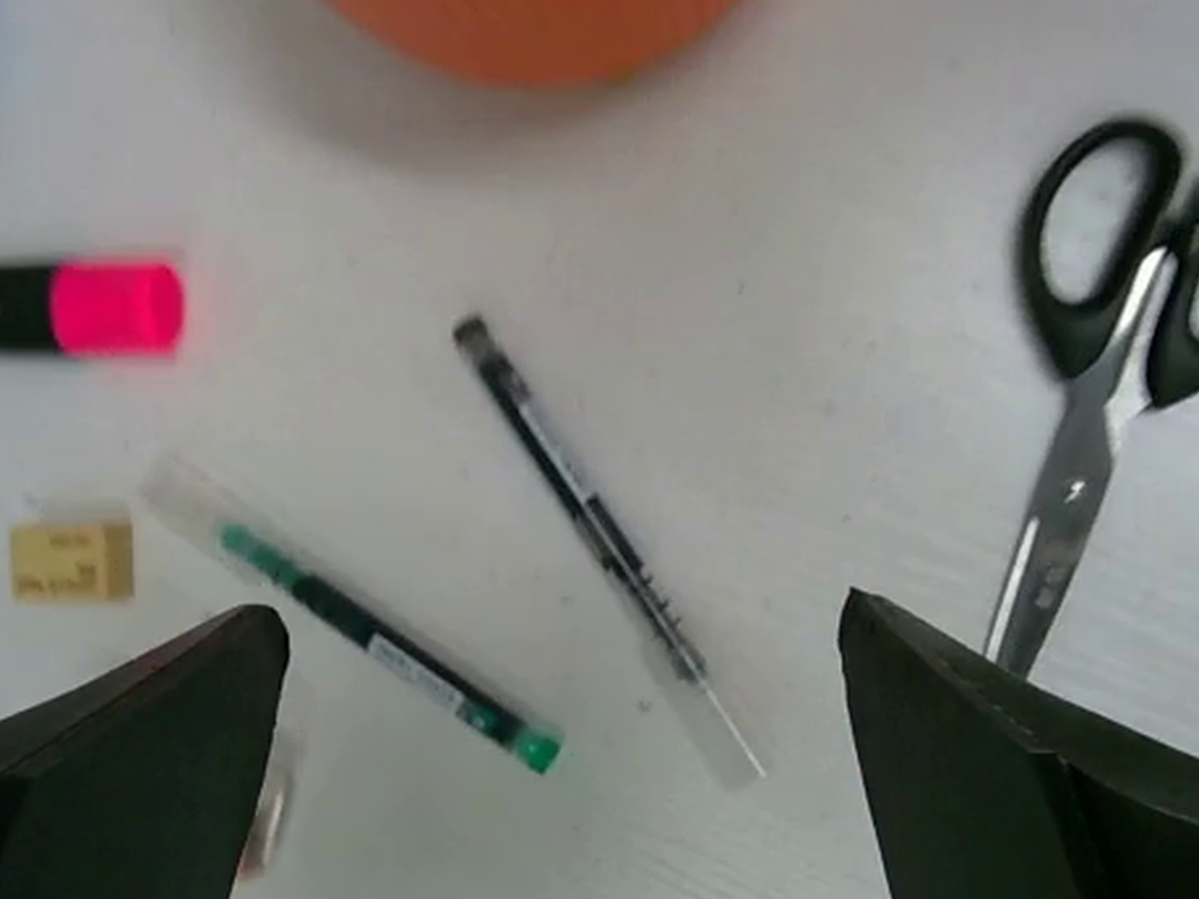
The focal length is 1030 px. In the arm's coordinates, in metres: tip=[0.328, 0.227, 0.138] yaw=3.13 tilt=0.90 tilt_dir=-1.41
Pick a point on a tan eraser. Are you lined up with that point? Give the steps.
Tan eraser: at (61, 561)
Where the gripper would land if lowered straight down: (674, 564)
Gap right in the image ≈ -0.175 m
Gap up in the image ≈ 0.000 m
Image right, in the arm's axes = (cos(yaw), sin(yaw)) = (cos(3.13), sin(3.13)) = (-1.000, 0.012)
Image up, in the arm's axes = (-sin(yaw), cos(yaw)) = (-0.012, -1.000)
Move = gap right × image right + gap up × image up = -0.175 × (-1.000, 0.012) + 0.000 × (-0.012, -1.000) = (0.175, -0.002) m
New position = tip + move = (0.328, 0.227) + (0.175, -0.002) = (0.503, 0.225) m
Length of the move = √(0.175² + (-0.002)²) = 0.175 m
Lined up (within 0.02 m)? 0.175 ≥ 0.02, so no
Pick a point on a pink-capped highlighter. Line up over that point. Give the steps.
Pink-capped highlighter: at (74, 306)
Where the gripper would land if lowered straight down: (674, 564)
Gap right in the image ≈ -0.165 m
Gap up in the image ≈ 0.072 m
Image right, in the arm's axes = (cos(yaw), sin(yaw)) = (cos(3.13), sin(3.13)) = (-1.000, 0.012)
Image up, in the arm's axes = (-sin(yaw), cos(yaw)) = (-0.012, -1.000)
Move = gap right × image right + gap up × image up = -0.165 × (-1.000, 0.012) + 0.072 × (-0.012, -1.000) = (0.164, -0.074) m
New position = tip + move = (0.328, 0.227) + (0.164, -0.074) = (0.492, 0.153) m
Length of the move = √(0.164² + (-0.074)²) = 0.180 m
Already lined up (within 0.02 m)? 0.180 ≥ 0.02, so no
